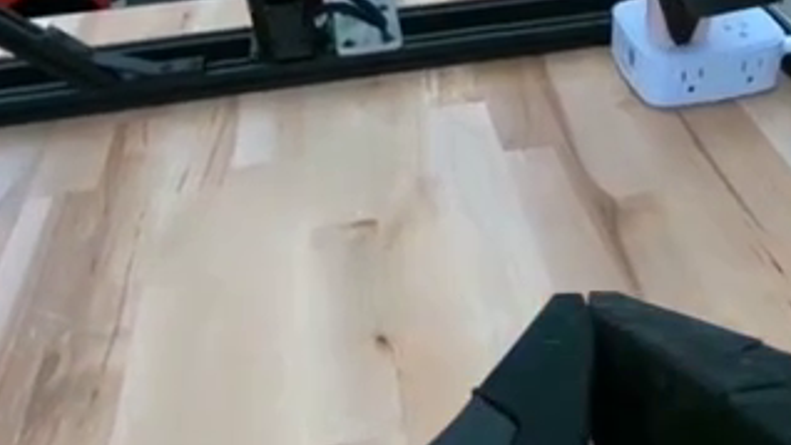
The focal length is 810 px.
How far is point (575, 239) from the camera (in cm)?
46.9
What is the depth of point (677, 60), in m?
0.551
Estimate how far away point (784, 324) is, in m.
0.412
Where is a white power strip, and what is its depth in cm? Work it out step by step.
Location: (725, 68)
Edges: (613, 52), (789, 52)
Apparent size = 789 - 613 = 176 px
True size ≈ 12.5 cm
Distance = focal length * true size / apparent size = 810 * 12.5 / 176 = 57.5 cm
